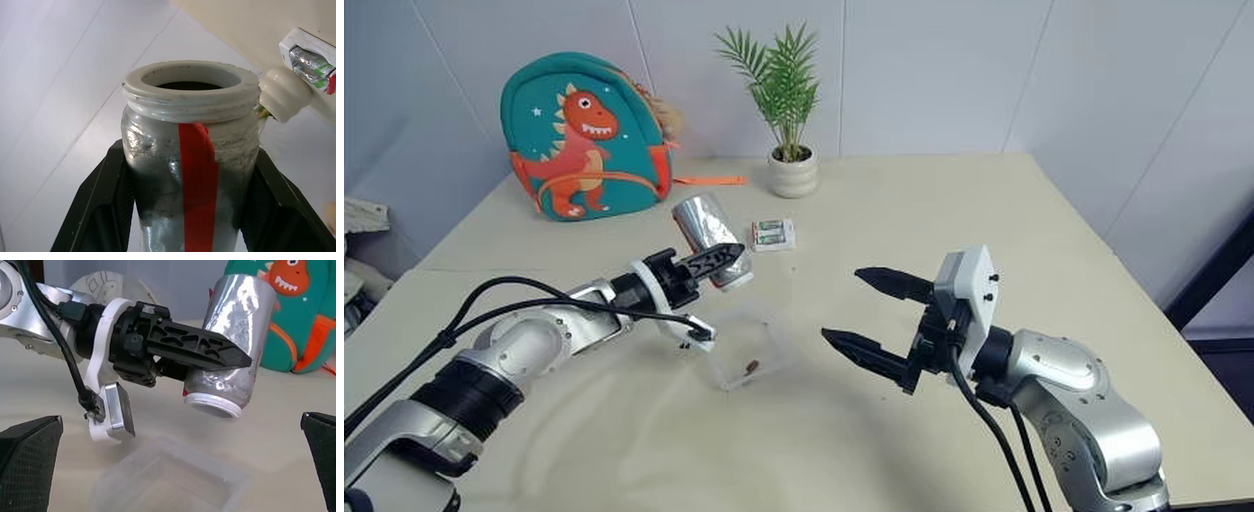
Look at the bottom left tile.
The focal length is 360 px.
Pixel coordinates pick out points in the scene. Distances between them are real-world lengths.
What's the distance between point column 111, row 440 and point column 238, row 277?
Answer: Approx. 0.166 meters
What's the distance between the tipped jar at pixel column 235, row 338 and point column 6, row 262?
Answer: Approx. 0.193 meters
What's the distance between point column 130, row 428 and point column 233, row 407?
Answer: Approx. 0.081 meters
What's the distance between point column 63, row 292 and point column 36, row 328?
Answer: Approx. 0.039 meters
